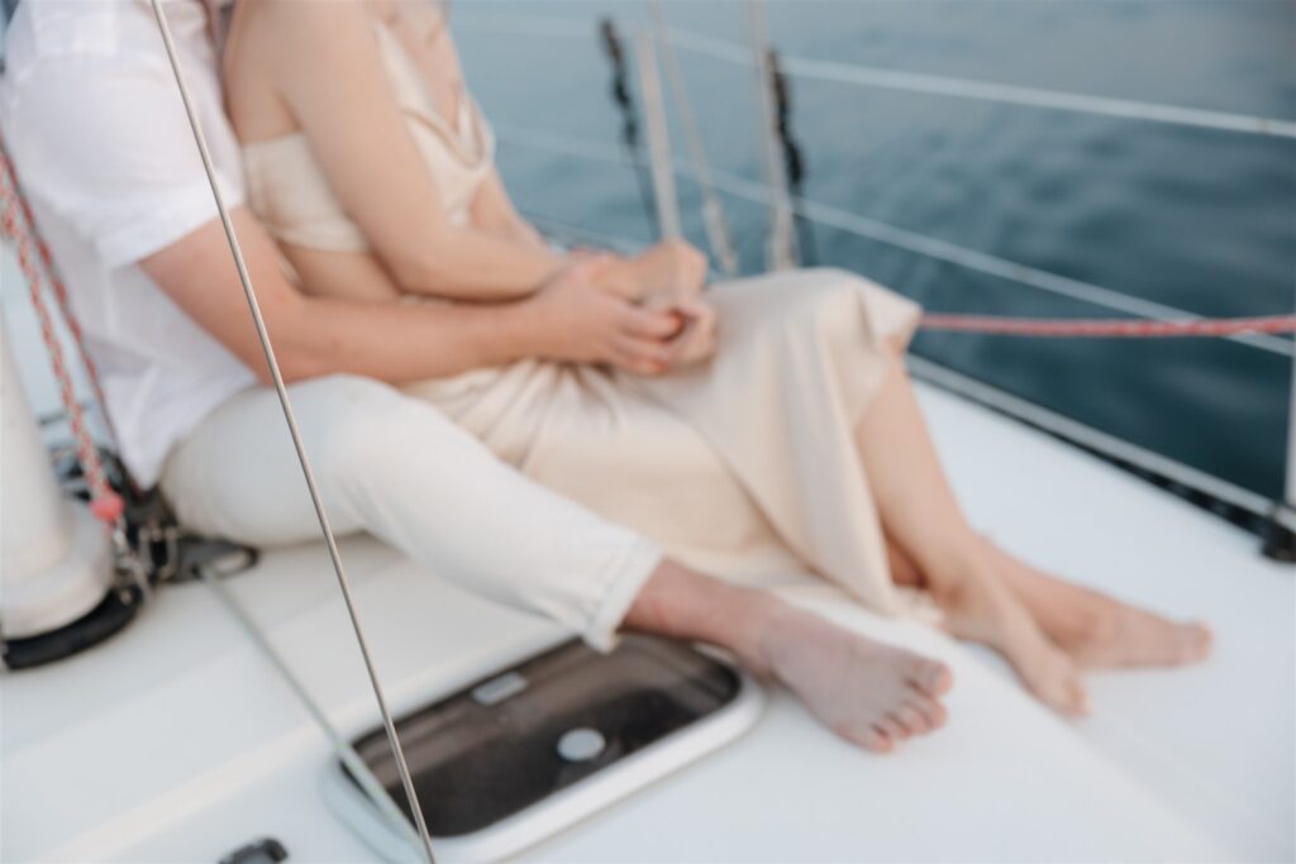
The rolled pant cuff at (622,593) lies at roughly 2.535 metres from the camera.
